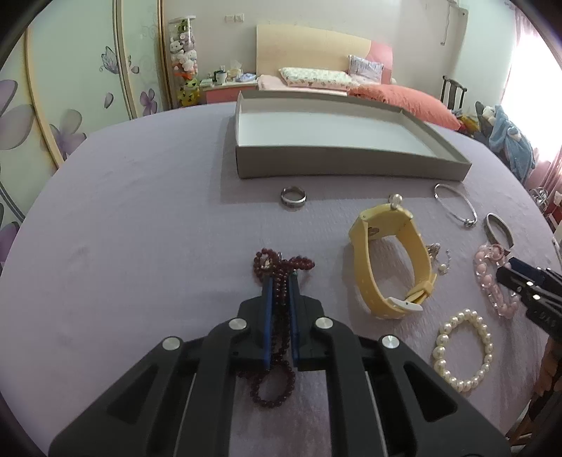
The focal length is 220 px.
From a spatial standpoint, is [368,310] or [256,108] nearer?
[368,310]

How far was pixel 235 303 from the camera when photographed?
125mm

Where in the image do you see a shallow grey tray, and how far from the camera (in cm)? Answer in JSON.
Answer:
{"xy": [348, 164], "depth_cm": 19.9}

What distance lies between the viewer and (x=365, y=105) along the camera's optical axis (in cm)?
34.0

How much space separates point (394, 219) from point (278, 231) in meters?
0.085

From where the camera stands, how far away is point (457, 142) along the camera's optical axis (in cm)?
37.0

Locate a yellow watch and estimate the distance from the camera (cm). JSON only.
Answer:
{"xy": [390, 260], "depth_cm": 14.9}

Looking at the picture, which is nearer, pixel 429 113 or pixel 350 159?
pixel 350 159

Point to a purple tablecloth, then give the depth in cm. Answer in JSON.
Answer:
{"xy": [140, 218], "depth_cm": 16.3}

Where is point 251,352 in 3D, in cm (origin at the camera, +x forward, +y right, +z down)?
(6.3, -1.0, 4.1)

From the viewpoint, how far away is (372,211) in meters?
0.132

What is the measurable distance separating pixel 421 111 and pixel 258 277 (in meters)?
1.418

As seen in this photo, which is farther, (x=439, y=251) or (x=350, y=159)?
(x=350, y=159)

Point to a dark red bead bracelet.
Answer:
(278, 302)

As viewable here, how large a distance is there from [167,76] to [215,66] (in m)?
0.480

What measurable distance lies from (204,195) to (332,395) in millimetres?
178

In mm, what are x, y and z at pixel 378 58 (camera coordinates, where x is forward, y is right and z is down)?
(1586, 1039, -1826)

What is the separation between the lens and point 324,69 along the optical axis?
5.579ft

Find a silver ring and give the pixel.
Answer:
(294, 197)

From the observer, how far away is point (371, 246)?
15.6 centimetres

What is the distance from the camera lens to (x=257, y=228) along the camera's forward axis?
16.2 cm

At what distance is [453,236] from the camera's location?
0.169 m

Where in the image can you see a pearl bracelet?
[462,349]
